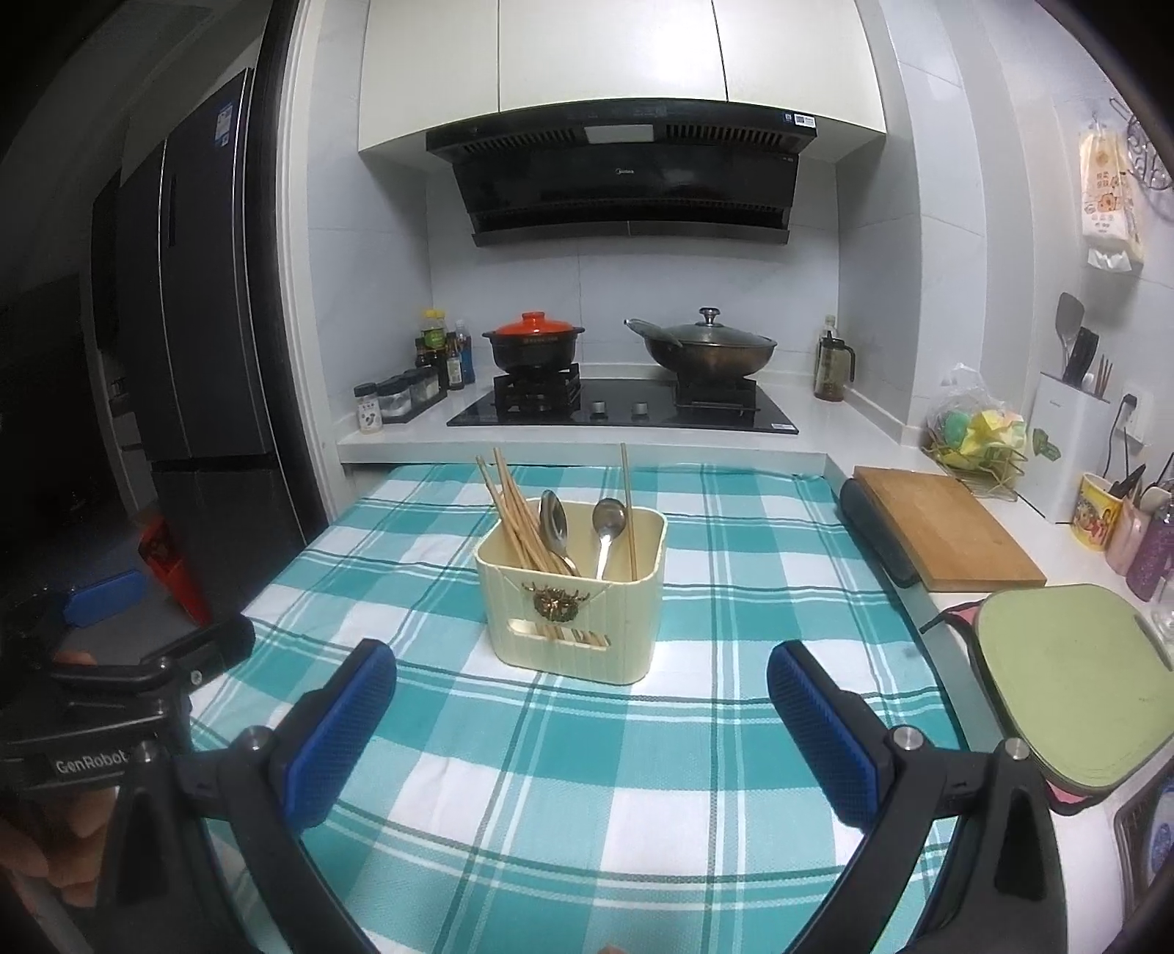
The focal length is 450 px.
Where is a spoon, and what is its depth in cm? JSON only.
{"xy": [552, 518], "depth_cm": 45.4}
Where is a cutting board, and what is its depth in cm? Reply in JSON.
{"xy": [960, 551], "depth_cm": 40.3}
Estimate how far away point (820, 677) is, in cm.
9.5
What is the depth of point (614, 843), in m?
0.259
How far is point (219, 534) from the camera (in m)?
1.076
